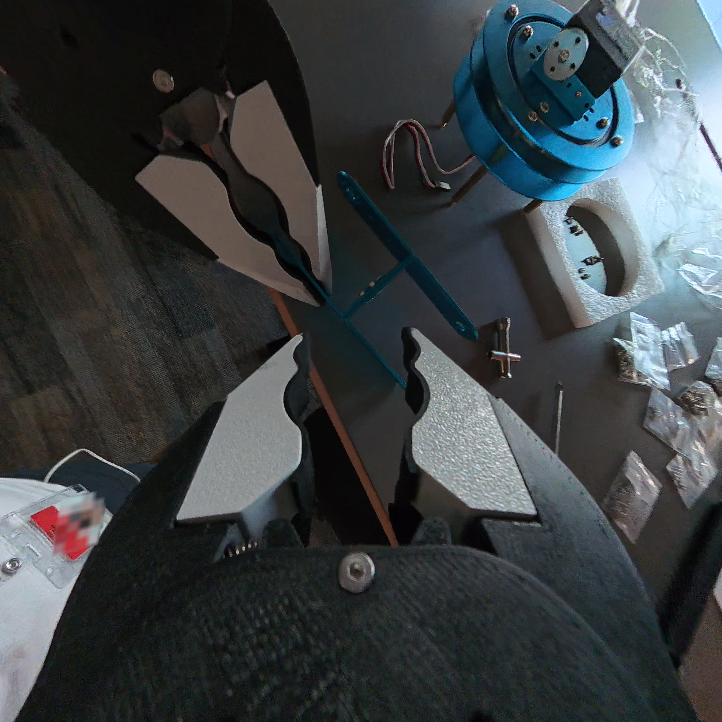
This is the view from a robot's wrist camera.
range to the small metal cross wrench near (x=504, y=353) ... 8.7 inches
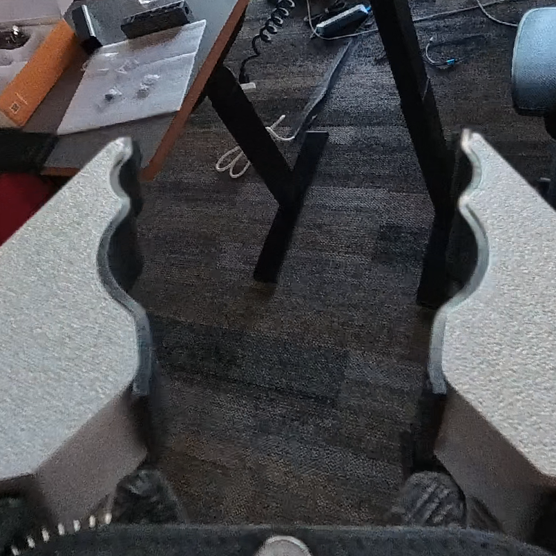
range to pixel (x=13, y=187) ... 80.8 inches
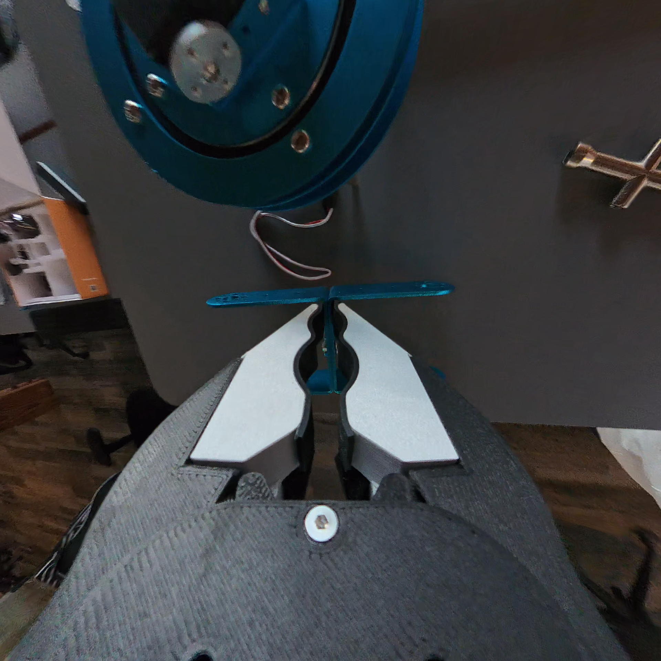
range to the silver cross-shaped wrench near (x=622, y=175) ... 4.7 inches
